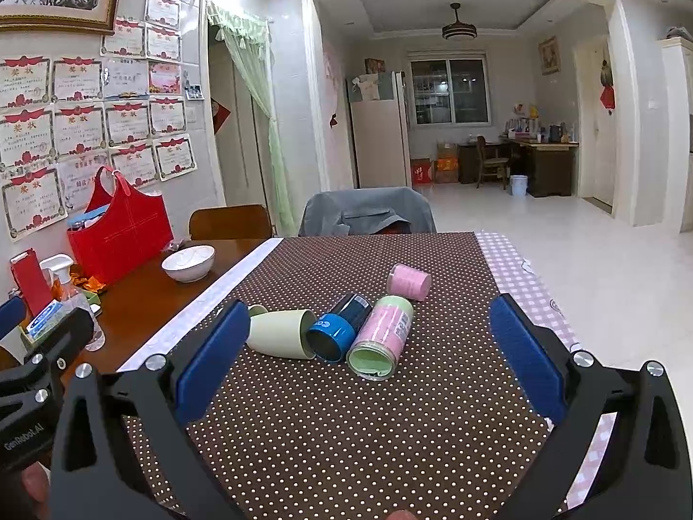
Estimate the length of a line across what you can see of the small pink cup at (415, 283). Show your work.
Actual span ≈ 8.3 cm
Endpoints: (388, 276), (430, 287)
Span in the image = sqrt((430 - 388)^2 + (287 - 276)^2) = 43 px
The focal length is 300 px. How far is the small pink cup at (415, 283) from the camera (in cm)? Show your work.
Depth = focal length * actual span / span in the image = 300 * 8.3 / 43 = 57.9 cm
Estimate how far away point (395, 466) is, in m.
0.23
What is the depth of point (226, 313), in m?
0.09
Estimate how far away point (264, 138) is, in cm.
242.0
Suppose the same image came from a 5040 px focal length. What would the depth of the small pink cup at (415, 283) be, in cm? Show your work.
Depth = focal length * actual span / span in the image = 5040 * 8.3 / 43 = 972.8 cm
